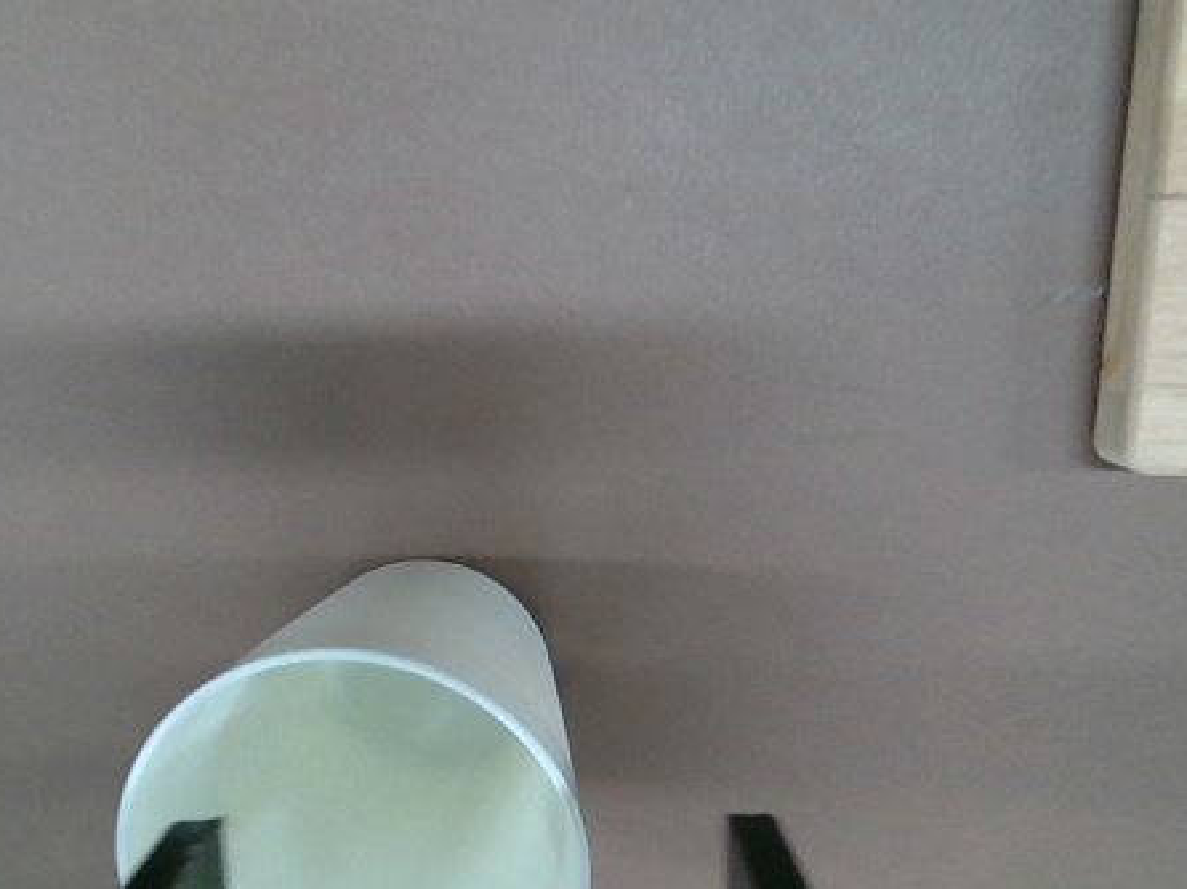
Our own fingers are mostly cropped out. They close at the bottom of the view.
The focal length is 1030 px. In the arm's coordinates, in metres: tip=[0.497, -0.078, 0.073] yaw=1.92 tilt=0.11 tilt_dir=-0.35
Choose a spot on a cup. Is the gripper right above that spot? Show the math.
Cup: pixel (384, 855)
Going straight down, the gripper lands at: (517, 664)
Offset right in the picture ~ -0.024 m
Offset up in the picture ~ -0.027 m
Picture right, in the arm's axes = (cos(yaw), sin(yaw)) = (cos(1.92), sin(1.92)) = (-0.342, 0.940)
Picture up, in the arm's axes = (-sin(yaw), cos(yaw)) = (-0.940, -0.342)
Move = offset right * picture right + offset up * picture up = -0.024 * (-0.342, 0.940) + (-0.027) * (-0.940, -0.342) = (0.034, -0.013) m
New position = tip + move = (0.497, -0.078) + (0.034, -0.013) = (0.531, -0.091) m
Distance to move = sqrt(0.034**2 + (-0.013)**2) = 0.036 m
Lined up (within 0.02 m)? 0.036 >= 0.02, so no
